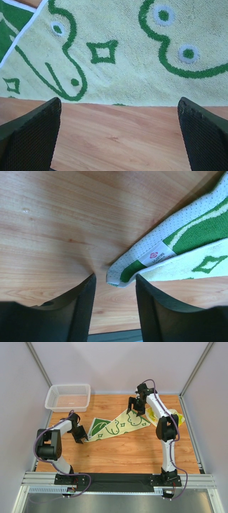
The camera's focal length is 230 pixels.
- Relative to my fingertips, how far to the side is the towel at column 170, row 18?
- 0.046 meters right.
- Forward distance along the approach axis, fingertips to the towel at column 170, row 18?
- About 0.088 meters.
